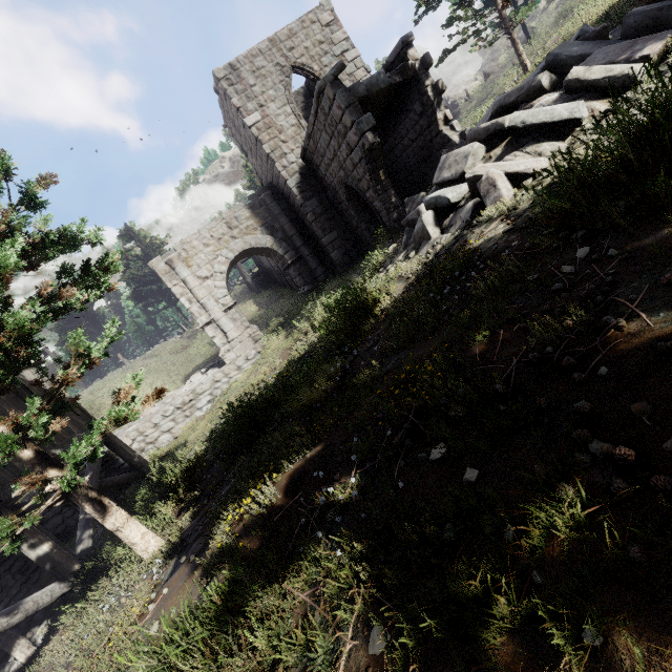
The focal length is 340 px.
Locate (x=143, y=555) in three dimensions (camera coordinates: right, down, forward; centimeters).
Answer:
(-326, 373, 569)

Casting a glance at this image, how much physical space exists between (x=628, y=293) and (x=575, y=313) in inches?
13.6

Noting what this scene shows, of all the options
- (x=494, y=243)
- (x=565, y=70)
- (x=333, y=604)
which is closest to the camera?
(x=333, y=604)

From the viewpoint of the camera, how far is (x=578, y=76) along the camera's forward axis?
540 cm

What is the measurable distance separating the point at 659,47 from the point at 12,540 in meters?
11.4

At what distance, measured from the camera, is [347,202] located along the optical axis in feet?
44.2

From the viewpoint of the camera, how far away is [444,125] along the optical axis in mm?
11508

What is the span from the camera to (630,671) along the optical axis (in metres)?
0.97

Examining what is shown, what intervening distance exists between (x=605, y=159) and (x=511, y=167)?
2.16 metres

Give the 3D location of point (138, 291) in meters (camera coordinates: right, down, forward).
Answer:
(-25.44, -5.74, 43.19)

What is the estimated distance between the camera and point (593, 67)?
5258mm

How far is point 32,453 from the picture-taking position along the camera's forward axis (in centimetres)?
514

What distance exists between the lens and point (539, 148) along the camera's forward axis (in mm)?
5406

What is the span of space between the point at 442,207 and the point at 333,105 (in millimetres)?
5555

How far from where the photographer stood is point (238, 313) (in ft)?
56.6

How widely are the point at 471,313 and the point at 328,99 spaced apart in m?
9.60

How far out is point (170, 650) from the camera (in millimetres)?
2082

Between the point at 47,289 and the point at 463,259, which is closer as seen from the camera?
the point at 463,259

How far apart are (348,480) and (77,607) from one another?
826cm

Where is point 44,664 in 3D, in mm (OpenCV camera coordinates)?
(-5877, 6618, 6777)

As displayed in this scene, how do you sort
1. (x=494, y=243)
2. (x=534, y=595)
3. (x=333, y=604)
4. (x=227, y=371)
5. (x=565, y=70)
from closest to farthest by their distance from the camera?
(x=534, y=595) → (x=333, y=604) → (x=494, y=243) → (x=565, y=70) → (x=227, y=371)

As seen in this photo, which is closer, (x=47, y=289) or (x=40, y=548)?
(x=47, y=289)
